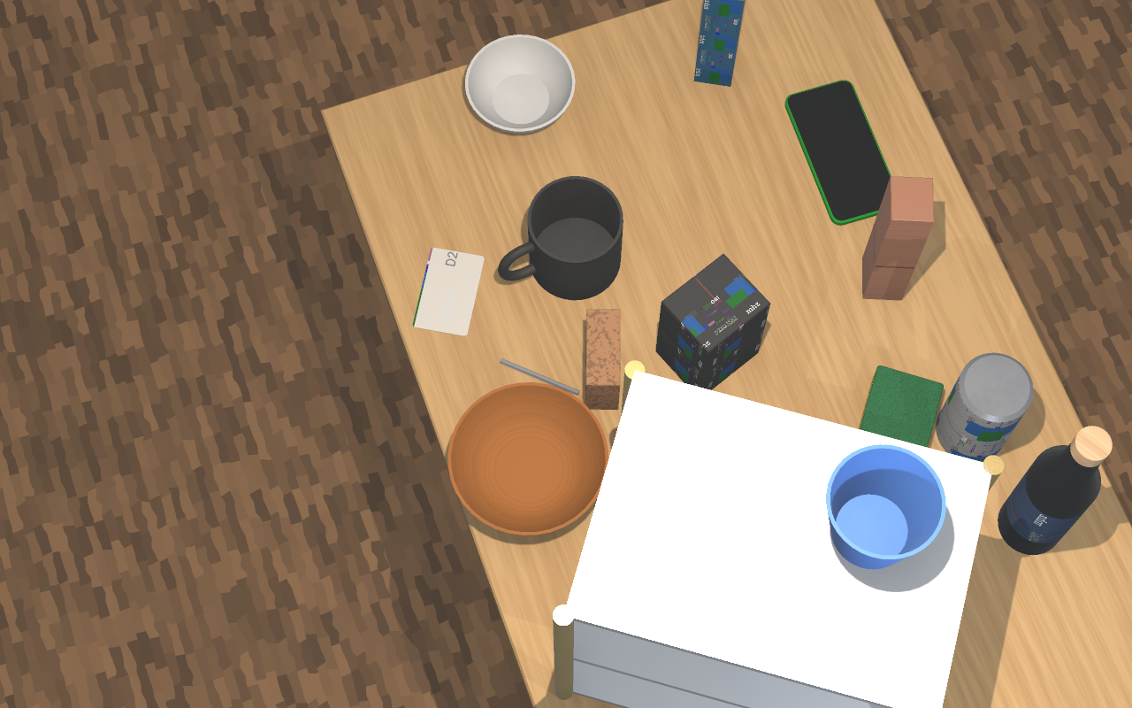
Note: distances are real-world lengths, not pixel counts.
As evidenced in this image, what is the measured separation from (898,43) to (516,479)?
131.4cm

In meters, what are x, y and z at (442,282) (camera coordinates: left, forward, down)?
(0.120, 1.864, -0.069)

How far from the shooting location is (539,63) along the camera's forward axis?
1.94 meters

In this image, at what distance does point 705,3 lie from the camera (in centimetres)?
180.9

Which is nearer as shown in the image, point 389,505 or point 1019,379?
point 1019,379

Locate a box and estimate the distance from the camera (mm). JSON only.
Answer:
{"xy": [602, 359], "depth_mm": 1764}

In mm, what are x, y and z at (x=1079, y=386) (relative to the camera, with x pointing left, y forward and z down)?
(-708, 2640, 44)

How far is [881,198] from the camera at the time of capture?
188.9 centimetres

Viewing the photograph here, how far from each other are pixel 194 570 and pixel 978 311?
1.18 m

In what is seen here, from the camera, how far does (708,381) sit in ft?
5.88

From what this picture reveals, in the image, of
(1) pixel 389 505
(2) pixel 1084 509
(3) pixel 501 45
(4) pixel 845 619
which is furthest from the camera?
(1) pixel 389 505

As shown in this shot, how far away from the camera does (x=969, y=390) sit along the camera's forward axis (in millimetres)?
1694

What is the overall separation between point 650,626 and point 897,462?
22.3cm

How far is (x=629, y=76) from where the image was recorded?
1.95 meters

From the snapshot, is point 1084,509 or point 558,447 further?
point 558,447

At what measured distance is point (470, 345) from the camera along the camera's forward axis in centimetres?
184.1

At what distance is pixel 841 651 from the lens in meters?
1.45

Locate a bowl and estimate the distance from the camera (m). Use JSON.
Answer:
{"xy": [528, 458], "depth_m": 1.795}

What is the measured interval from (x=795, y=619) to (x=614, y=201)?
1.666 feet
